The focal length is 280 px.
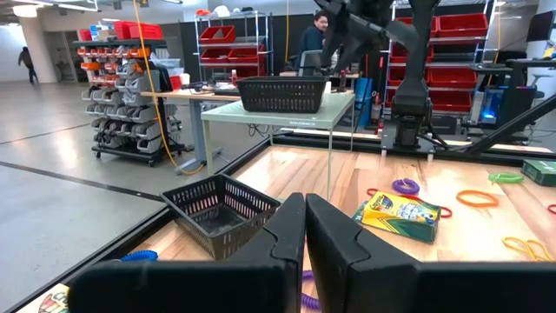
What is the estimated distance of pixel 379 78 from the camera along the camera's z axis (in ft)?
11.921

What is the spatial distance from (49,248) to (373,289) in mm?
2192

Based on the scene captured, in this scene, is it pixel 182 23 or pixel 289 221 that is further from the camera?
pixel 182 23

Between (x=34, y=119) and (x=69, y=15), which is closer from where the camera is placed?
(x=34, y=119)

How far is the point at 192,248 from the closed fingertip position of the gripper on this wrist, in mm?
320

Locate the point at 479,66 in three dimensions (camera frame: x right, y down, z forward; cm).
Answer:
(226.9, -105.6, 317.9)

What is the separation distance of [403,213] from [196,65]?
5058mm

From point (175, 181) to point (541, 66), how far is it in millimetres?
3869

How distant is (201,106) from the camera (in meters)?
2.776

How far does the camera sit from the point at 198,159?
114.04 inches

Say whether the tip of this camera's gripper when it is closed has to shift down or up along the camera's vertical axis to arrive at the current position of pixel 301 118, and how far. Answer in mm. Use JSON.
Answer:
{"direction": "up", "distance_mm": 81}

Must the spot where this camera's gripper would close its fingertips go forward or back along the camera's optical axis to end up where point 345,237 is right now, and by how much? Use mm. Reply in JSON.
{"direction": "back", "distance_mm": 40}

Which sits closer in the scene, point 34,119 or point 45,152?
point 45,152

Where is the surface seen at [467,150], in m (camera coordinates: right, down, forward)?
(0.444, -0.020, 0.661)

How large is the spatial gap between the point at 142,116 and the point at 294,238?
290.5cm

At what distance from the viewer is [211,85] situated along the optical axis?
242.5cm

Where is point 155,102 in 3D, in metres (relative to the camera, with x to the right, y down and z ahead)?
(-1.104, -0.505, 2.487)

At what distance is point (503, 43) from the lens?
3.295 m

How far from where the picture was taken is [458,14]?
3421mm

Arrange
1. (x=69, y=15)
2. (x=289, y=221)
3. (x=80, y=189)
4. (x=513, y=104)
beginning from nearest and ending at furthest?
(x=289, y=221)
(x=80, y=189)
(x=513, y=104)
(x=69, y=15)

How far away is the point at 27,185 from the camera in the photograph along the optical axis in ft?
8.141

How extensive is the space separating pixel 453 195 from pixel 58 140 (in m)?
4.615

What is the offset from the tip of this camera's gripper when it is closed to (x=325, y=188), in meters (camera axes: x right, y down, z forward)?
(0.078, 0.038, 0.441)

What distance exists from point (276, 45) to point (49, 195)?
3.577m

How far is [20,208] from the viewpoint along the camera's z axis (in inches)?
82.97

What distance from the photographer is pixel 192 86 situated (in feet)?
8.130

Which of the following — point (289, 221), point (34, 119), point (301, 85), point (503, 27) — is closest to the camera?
point (289, 221)
